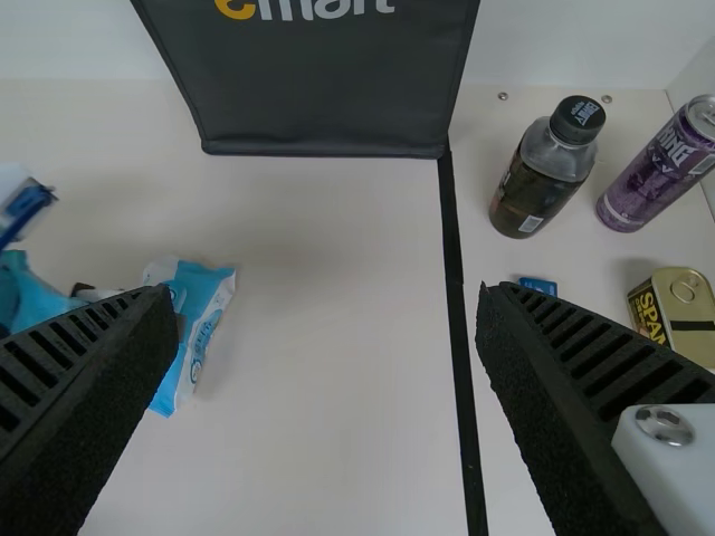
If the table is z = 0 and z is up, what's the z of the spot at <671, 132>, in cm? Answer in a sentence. Relative to the table, the height of the spot at <671, 132> is 13.7 centimetres.
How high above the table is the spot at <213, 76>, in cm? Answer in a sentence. The spot at <213, 76> is 11.6 centimetres above the table.
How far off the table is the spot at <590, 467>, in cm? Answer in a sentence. Measured up from the table, the spot at <590, 467> is at 36.8 centimetres.
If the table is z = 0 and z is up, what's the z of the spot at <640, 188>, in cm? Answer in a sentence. Relative to the table, the height of the spot at <640, 188> is 7.2 centimetres.
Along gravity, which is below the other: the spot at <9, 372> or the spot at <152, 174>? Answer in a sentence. The one that's lower is the spot at <152, 174>.
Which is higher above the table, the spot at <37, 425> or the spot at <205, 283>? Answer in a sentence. Of the spot at <37, 425> and the spot at <205, 283>, the spot at <37, 425> is higher.
